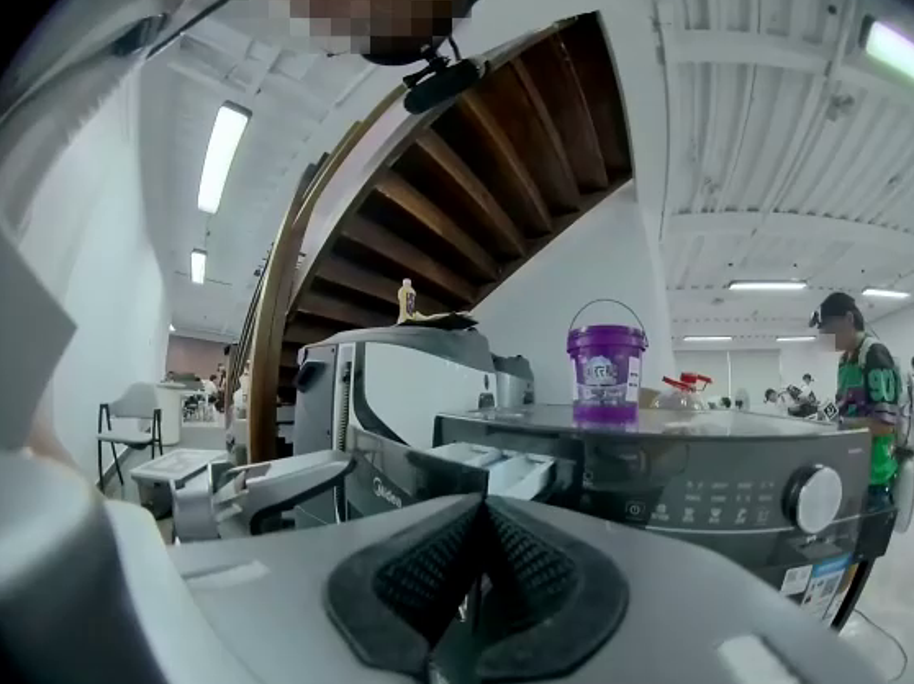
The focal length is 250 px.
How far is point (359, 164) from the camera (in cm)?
100.4
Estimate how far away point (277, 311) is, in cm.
115.3
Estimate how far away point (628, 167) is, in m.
1.382
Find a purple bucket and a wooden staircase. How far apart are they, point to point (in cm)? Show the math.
Purple bucket: at (603, 354), depth: about 43.9 cm
Wooden staircase: at (493, 172), depth: about 115.7 cm
Gap across the image: about 110.7 cm
Depth gap = 115.7 - 43.9 = 71.8 cm
Total distance = sqrt(gap across the image^2 + depth gap^2) = sqrt(110.7^2 + 71.8^2) = 131.9 cm
